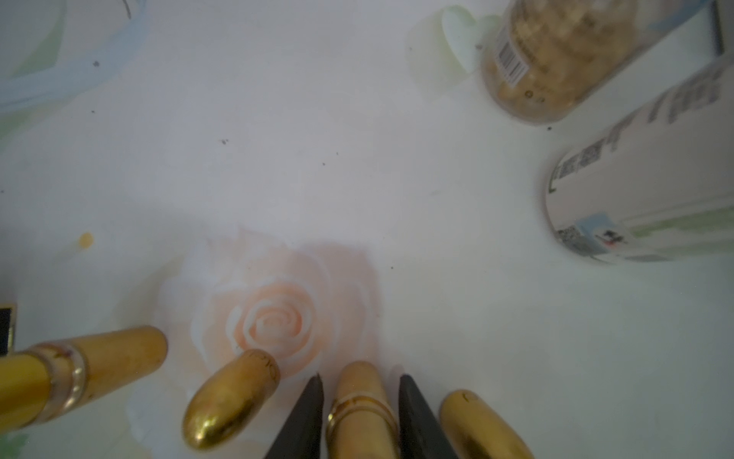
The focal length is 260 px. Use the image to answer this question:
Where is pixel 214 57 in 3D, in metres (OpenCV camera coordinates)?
(-0.069, -0.080, 0.121)

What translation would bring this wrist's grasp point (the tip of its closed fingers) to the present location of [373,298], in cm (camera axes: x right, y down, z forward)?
(0.5, -2.8, 1.1)

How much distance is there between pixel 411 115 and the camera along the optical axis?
0.389 ft

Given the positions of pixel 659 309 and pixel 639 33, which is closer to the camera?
pixel 639 33

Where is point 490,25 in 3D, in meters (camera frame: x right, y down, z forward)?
(0.063, -0.097, 0.125)

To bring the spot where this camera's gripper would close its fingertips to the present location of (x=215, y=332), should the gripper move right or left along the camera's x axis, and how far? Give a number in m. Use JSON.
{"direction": "left", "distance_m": 0.059}

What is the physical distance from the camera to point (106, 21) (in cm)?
12.3

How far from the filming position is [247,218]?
0.363 ft

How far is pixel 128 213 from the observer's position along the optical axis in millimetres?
110

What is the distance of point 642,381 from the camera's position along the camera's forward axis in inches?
4.07

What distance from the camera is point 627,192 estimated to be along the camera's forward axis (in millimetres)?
78

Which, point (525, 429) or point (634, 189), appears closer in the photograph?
point (634, 189)

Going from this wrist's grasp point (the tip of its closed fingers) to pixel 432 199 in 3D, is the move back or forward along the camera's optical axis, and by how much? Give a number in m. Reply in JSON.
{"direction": "forward", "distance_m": 0.018}

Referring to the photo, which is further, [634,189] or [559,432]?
[559,432]

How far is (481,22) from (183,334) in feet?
0.619

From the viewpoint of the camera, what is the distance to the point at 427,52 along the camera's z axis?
12.3cm

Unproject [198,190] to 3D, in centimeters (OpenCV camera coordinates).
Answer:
(-7.1, -2.0, 11.2)

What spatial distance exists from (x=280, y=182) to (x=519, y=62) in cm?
10.7

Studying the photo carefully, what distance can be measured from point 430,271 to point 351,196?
1.78 inches

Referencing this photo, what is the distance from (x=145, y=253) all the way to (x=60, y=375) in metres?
0.051

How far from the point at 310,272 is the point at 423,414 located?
0.062 meters

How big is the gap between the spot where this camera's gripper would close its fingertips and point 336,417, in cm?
2.6

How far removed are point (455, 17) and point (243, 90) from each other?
4.24 inches

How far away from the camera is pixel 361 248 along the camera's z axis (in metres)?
0.109

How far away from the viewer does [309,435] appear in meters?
0.069
